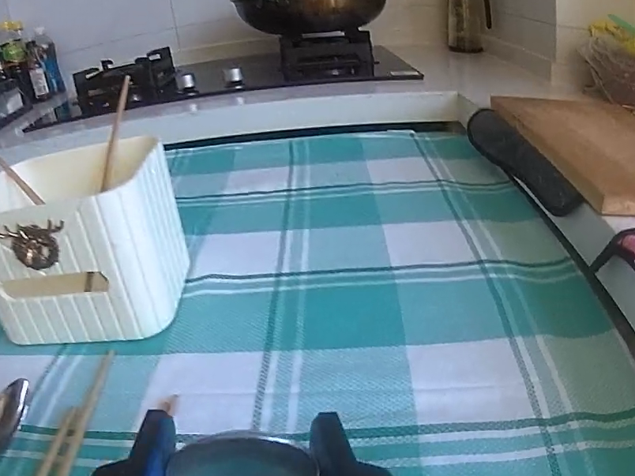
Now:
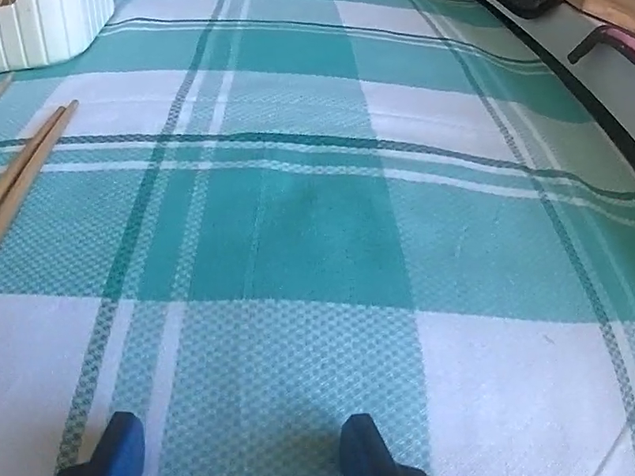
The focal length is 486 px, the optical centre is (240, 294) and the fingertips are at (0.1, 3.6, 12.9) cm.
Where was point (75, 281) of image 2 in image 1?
out of view
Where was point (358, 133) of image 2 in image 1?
[403, 419]
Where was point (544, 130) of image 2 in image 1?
[563, 362]
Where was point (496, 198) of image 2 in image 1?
[509, 465]
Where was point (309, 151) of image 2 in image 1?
[365, 445]
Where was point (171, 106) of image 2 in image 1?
[254, 400]
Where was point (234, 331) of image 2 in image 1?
out of view
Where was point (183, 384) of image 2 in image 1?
out of view
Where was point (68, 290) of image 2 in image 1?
out of view
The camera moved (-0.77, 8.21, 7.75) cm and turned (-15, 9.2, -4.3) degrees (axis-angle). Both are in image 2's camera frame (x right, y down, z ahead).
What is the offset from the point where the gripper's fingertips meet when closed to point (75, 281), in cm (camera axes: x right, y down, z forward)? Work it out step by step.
In image 1: out of view, so can't triangulate
Depth ≈ 15.9 cm
Right of the camera ≈ -5.6 cm
Down from the camera ≈ -0.5 cm
From the fingertips = (right, down, depth) - fingertips = (-5.6, -0.5, 15.9) - (0.1, 3.6, 12.9) = (-5.7, -4.1, 3.0) cm
Is that point where the fingertips would close? no
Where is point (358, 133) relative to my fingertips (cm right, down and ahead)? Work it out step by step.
In image 1: (403, 419)
Lens distortion: too large to triangulate
Depth ≈ 22.0 cm
Right of the camera ≈ 5.7 cm
Down from the camera ≈ -7.8 cm
From the fingertips = (right, down, depth) - fingertips = (5.7, -7.8, 22.0) - (0.1, 3.6, 12.9) = (5.6, -11.4, 9.1) cm
Is that point where the fingertips would close? no
